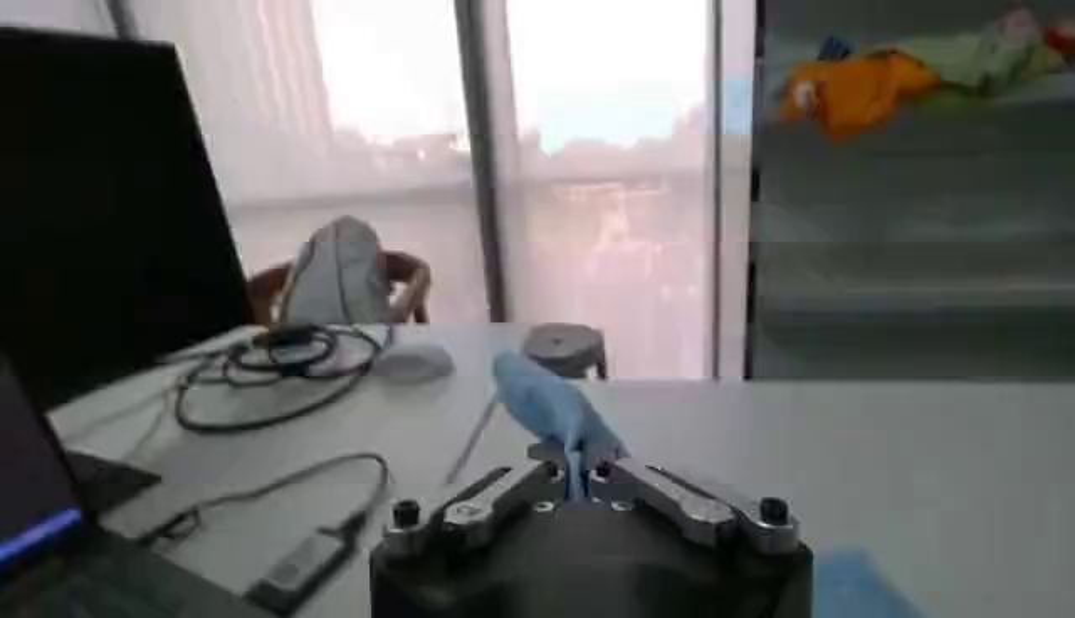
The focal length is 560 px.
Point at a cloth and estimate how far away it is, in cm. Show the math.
Pixel: (852, 89)
Edge pixels: (854, 58), (865, 127)
Size in pixels = √((865 − 854)² + (127 − 58)²) = 70 px
Actual size ≈ 12.4 cm
Depth = focal length × actual size / size in pixels = 560 × 12.4 / 70 = 99.2 cm
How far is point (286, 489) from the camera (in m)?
0.493
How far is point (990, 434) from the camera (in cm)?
49.0
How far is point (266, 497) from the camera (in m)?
0.485
